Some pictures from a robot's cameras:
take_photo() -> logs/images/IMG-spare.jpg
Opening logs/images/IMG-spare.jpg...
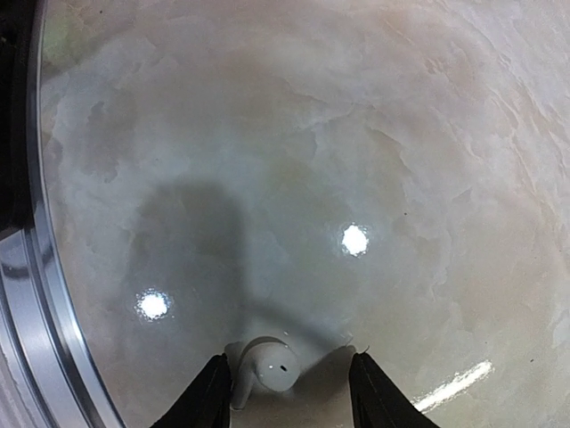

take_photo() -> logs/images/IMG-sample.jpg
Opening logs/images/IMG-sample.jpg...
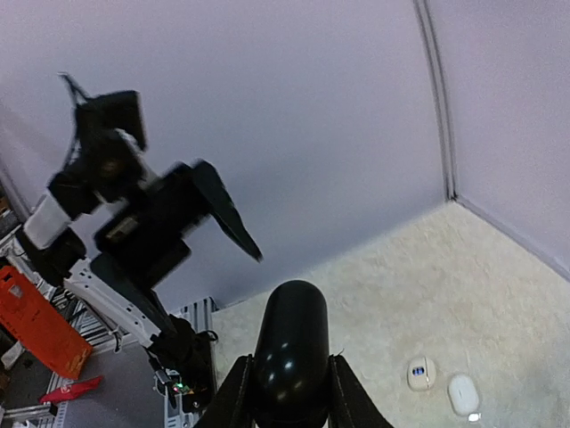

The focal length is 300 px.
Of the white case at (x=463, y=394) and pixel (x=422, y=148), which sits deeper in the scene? Pixel (x=422, y=148) is further away.
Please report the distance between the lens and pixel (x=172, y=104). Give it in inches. Roughly 21.2 inches from the viewpoint.
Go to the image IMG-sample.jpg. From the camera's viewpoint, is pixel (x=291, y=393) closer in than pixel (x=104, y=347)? yes
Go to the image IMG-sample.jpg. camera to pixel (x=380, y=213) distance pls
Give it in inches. 30.2 inches.
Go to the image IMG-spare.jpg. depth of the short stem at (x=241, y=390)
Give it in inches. About 3.7 inches from the camera.
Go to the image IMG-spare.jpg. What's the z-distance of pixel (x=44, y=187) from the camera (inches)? Approximately 3.9 inches.
